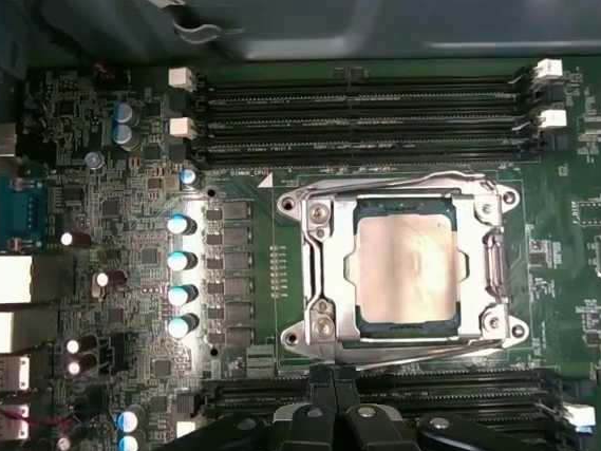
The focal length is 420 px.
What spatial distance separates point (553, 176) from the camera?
17.8cm

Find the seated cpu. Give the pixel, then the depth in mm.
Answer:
[407, 265], 168 mm

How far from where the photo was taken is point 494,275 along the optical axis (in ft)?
0.554

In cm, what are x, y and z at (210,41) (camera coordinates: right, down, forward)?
(-3.6, -7.4, 16.9)

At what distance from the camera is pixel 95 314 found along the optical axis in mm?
174

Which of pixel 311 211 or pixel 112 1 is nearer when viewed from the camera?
pixel 112 1

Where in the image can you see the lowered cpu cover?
(321,271)

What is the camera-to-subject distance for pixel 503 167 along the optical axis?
0.178 meters

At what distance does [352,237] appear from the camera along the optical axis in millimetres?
170

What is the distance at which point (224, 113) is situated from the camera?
6.96 inches

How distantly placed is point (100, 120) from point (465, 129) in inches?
6.16

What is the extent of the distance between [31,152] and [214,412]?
0.405 feet

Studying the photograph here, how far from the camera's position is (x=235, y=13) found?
154mm

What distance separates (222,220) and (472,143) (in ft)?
0.365

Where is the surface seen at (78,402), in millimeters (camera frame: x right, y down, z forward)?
(-84, 67, 159)

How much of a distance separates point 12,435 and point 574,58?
27.6cm

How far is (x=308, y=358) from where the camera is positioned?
6.79 inches

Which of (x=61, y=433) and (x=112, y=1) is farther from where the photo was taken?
(x=61, y=433)
